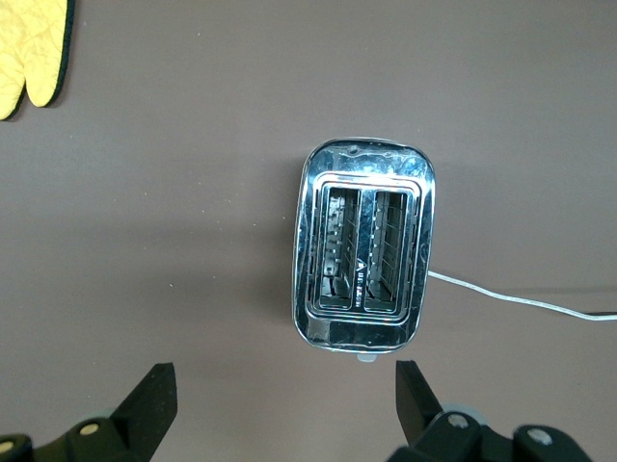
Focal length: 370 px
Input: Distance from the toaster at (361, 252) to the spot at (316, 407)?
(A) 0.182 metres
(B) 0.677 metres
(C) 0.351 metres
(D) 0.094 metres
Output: (C) 0.351 metres
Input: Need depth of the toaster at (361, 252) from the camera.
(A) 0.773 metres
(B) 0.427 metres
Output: (B) 0.427 metres
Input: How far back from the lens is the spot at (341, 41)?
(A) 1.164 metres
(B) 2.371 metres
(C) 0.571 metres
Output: (C) 0.571 metres
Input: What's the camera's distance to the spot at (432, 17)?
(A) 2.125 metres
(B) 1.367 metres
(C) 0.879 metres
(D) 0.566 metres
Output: (D) 0.566 metres
